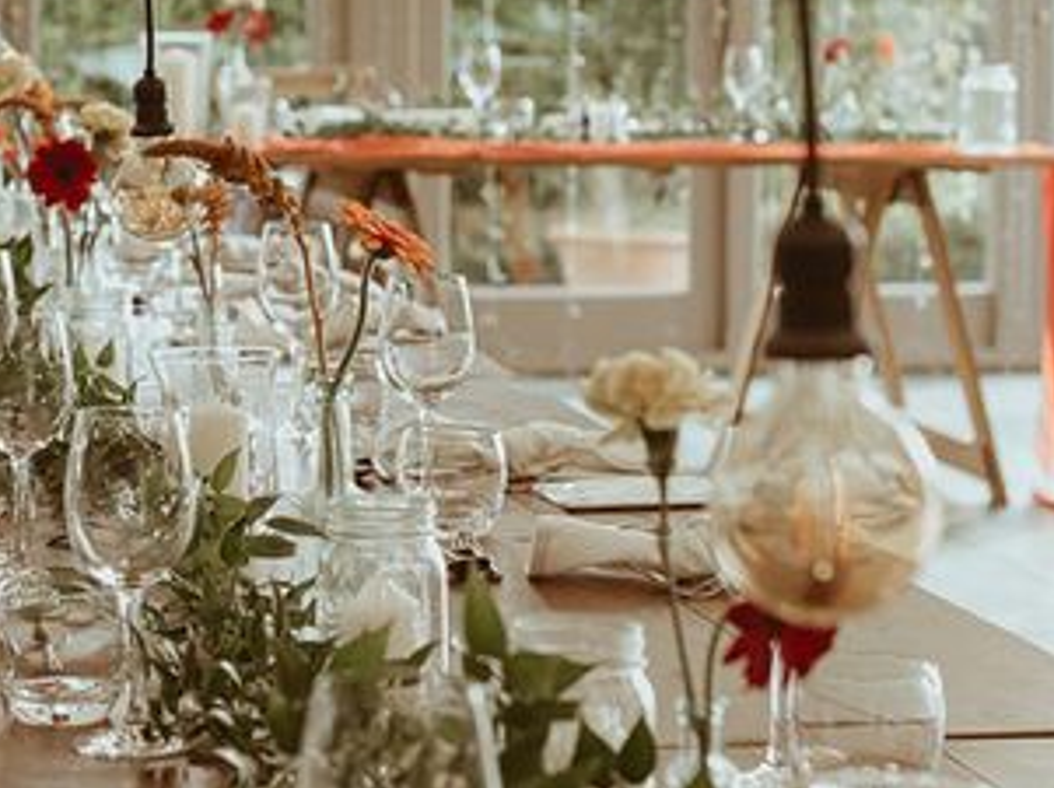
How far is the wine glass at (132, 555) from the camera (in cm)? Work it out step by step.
Endpoints: (129, 403), (129, 761)
Real span ≈ 26.0 cm
Apparent span = 761 − 403 = 358 px
Focal length ≈ 3210 px
Depth = focal length × real span ÷ apparent span = 3210 × 26.0 ÷ 358 = 233.1 cm
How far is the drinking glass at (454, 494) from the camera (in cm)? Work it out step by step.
Endpoints: (453, 418), (453, 559)
Real span ≈ 12.2 cm
Apparent span = 559 − 418 = 141 px
Depth = focal length × real span ÷ apparent span = 3210 × 12.2 ÷ 141 = 277.7 cm
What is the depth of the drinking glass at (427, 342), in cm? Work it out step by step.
Endpoints: (429, 277), (429, 410)
Real span ≈ 13.6 cm
Apparent span = 410 − 277 = 133 px
Depth = focal length × real span ÷ apparent span = 3210 × 13.6 ÷ 133 = 328.2 cm
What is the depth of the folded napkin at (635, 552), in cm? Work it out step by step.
Endpoints: (528, 549), (712, 554)
Real span ≈ 17.3 cm
Apparent span = √((712 − 528)² + (554 − 549)²) = 184 px
Depth = focal length × real span ÷ apparent span = 3210 × 17.3 ÷ 184 = 301.8 cm
